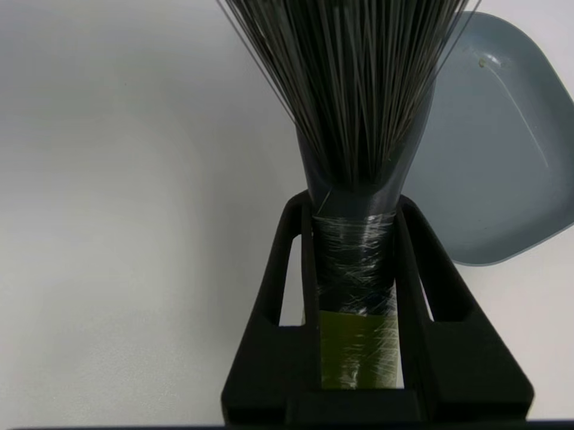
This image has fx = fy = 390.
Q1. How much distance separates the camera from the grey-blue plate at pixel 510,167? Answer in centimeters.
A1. Depth: 21.5 centimeters.

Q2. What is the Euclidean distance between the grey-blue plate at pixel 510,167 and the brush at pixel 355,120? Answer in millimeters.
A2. Looks like 177 millimeters.

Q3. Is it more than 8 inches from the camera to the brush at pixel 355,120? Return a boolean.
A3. False

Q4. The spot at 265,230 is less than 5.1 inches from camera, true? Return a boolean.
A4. False

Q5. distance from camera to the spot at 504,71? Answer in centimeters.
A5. About 22.8 centimeters from the camera.

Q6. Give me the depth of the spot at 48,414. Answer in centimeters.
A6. Estimated at 15.7 centimeters.

